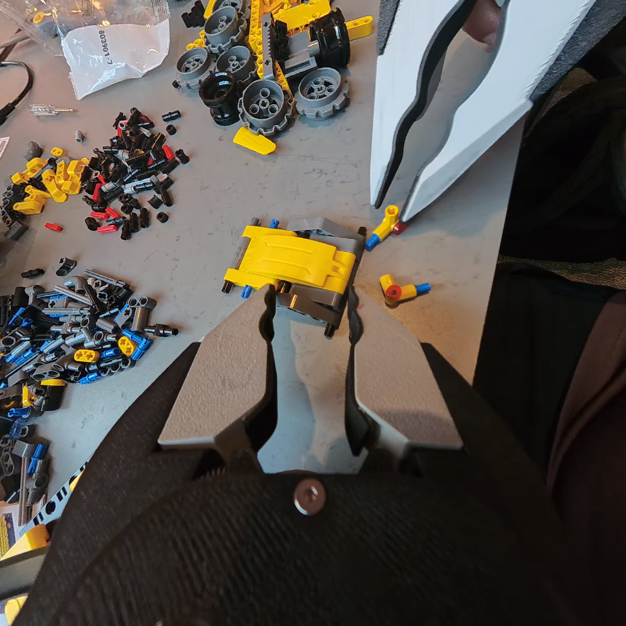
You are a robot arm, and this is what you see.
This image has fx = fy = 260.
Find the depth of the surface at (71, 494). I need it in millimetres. approx. 54 mm
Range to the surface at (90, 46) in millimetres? approx. 245 mm
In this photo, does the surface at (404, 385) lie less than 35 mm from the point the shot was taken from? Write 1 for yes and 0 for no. 0
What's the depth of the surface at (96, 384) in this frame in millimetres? approx. 175 mm
